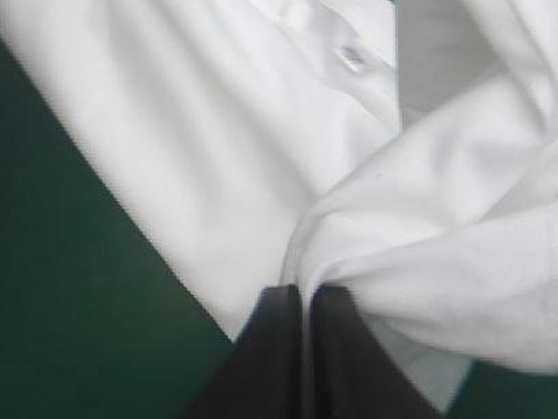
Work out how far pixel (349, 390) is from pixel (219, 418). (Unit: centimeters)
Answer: 1.6 cm
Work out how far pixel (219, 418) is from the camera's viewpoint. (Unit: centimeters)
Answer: 8.0 cm
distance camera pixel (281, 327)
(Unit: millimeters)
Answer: 102 mm
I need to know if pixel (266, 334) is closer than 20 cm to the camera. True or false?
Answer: true
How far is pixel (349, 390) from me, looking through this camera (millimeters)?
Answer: 86 mm
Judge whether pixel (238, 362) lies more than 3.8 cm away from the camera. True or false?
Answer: true
